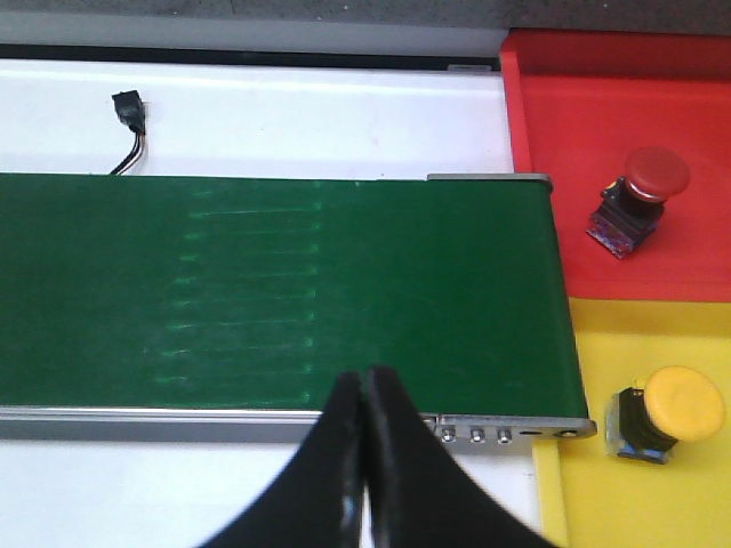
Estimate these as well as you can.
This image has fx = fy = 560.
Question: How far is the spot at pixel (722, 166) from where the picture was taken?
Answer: 44.6 centimeters

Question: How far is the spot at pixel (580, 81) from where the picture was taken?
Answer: 49.1 centimeters

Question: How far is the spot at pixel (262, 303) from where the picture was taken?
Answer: 31.5 centimeters

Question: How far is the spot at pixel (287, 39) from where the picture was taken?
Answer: 49.1 centimeters

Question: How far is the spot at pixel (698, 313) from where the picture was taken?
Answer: 36.3 centimeters

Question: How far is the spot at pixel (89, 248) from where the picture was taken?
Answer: 33.2 centimeters

